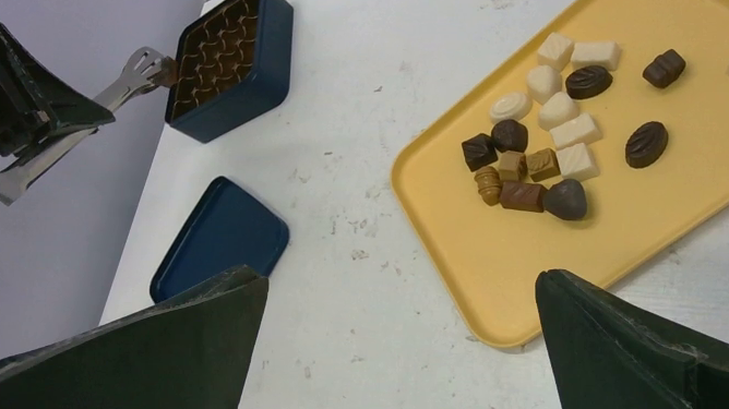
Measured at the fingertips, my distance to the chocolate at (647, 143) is 0.268 metres.
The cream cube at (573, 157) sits 0.364 metres from the camera.
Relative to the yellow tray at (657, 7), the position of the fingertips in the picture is lower.
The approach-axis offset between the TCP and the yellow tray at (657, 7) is 0.296 metres.
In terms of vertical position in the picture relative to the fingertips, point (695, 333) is further down.
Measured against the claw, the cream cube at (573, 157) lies right.
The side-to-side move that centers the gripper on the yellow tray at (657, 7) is 0.208 metres right.
